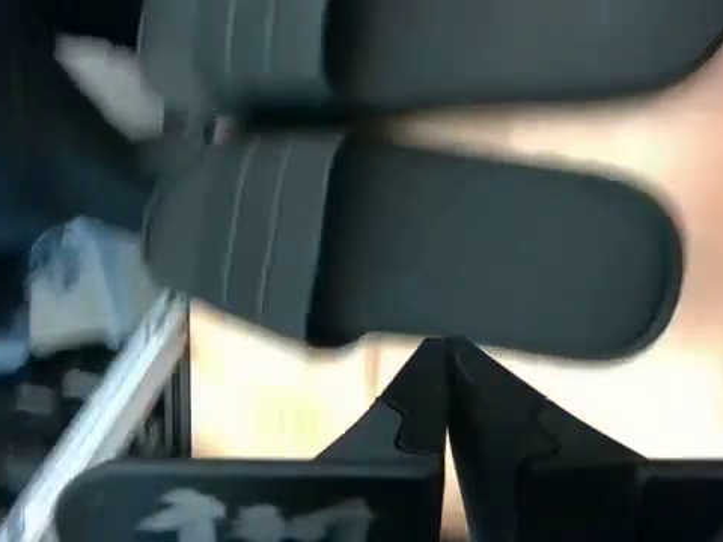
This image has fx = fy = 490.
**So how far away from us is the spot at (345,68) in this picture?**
20.6 cm

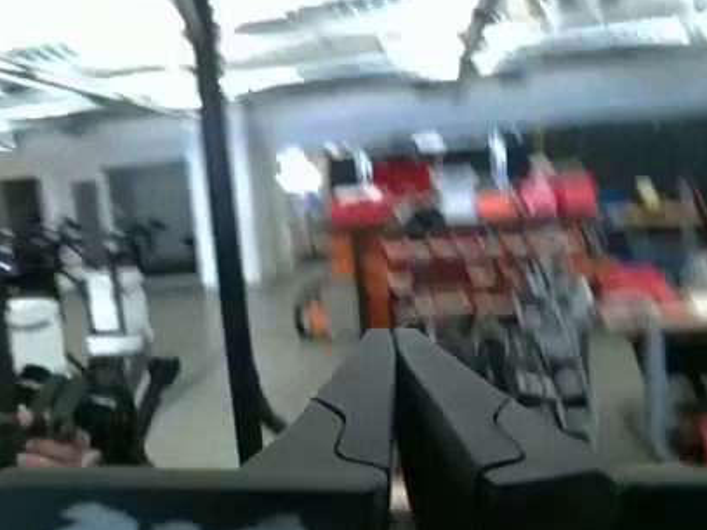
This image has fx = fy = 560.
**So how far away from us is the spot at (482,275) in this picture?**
240.3 cm

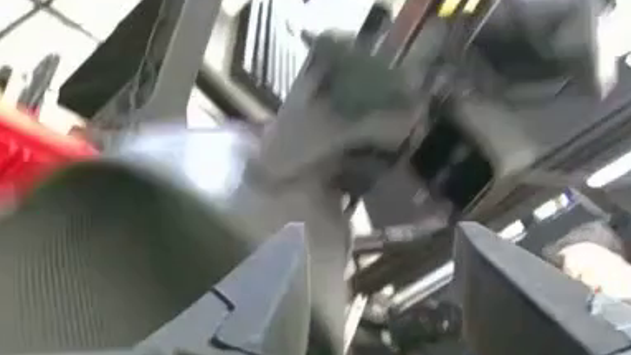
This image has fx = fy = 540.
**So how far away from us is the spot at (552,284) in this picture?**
7.6 cm

